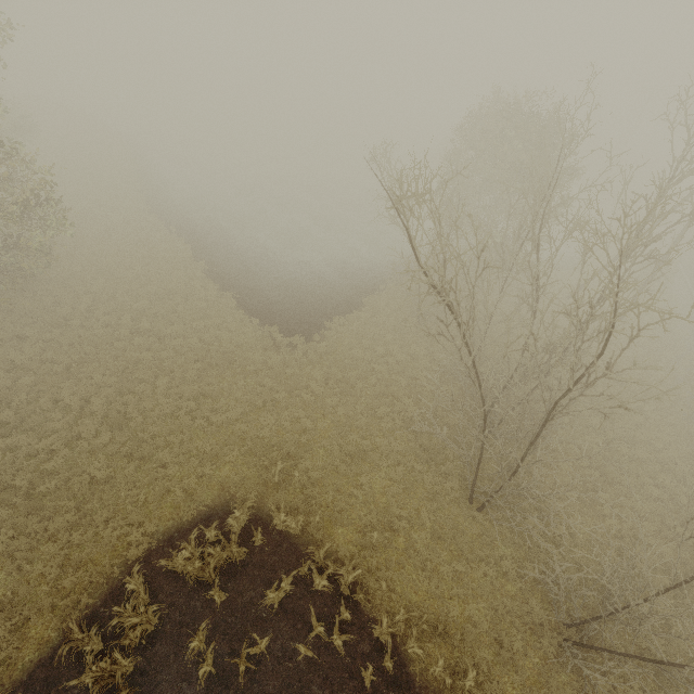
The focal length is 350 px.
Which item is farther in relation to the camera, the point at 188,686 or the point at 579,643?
the point at 579,643

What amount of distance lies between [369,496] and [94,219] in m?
27.8

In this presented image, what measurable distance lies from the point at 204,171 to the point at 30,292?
23.7 m

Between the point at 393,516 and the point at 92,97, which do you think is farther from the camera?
the point at 92,97

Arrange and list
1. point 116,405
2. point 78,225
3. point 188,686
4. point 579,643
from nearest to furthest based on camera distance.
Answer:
point 188,686 → point 579,643 → point 116,405 → point 78,225

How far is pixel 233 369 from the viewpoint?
17.4 meters

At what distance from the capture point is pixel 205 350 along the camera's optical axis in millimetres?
17359

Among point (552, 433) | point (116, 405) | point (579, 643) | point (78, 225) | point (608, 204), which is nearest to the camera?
point (579, 643)

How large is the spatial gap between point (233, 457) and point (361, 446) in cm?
531

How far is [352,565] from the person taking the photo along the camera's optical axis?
451 inches

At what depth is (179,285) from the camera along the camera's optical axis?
2116 centimetres

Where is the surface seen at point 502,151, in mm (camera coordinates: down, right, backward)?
(-11757, 9347, -20844)

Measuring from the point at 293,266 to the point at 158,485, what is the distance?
672 inches

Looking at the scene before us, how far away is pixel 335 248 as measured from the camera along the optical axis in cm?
2820

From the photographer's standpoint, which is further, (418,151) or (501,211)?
(418,151)

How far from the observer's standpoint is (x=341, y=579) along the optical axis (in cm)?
1074

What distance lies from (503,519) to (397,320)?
11.9 m

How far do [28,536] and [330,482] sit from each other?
32.8 feet

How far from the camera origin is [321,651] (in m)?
10.1

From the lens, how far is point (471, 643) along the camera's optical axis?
407 inches
